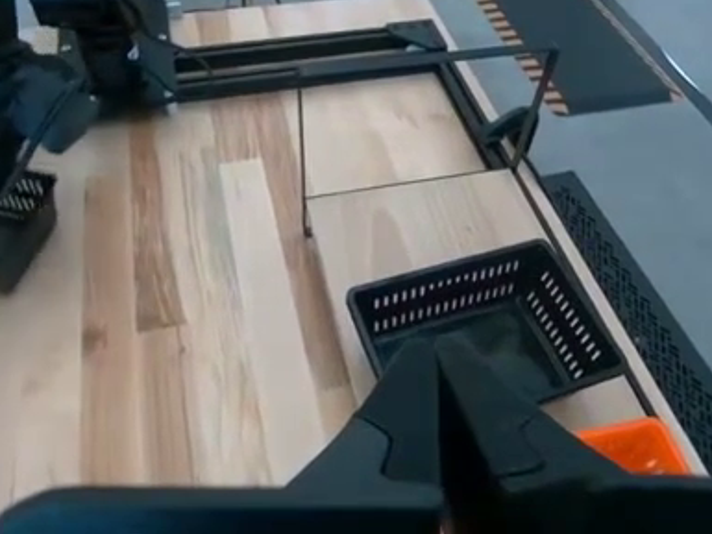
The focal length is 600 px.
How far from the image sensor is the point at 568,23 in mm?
2372

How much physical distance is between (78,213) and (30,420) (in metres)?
0.21

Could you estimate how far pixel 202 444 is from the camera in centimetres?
44.5

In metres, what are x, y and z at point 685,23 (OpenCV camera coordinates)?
(1.360, -1.009, 2.410)

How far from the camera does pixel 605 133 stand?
1.97m

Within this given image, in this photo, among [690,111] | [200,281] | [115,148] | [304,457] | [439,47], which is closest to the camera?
[304,457]

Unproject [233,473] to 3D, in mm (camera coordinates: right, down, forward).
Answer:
(-88, 149, 433)

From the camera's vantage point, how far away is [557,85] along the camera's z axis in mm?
2116

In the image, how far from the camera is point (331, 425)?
0.46 m

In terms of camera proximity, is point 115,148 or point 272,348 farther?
point 115,148

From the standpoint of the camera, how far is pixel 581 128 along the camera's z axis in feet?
6.50

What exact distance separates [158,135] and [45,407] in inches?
12.20

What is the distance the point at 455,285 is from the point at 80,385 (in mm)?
301

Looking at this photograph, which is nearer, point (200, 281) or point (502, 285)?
point (502, 285)

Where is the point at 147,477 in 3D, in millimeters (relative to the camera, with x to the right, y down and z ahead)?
(-149, 150, 429)

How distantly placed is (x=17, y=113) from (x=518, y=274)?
0.40 m

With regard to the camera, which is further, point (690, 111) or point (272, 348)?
point (690, 111)

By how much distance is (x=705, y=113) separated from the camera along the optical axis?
80.89 inches

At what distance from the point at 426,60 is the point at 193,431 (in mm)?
492

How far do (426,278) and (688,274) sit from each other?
1.48m

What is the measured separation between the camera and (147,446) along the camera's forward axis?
1.453 ft

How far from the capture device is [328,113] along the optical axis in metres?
0.68

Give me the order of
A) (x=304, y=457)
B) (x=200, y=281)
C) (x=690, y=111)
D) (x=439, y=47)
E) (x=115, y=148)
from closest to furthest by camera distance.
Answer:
(x=304, y=457) → (x=200, y=281) → (x=115, y=148) → (x=439, y=47) → (x=690, y=111)
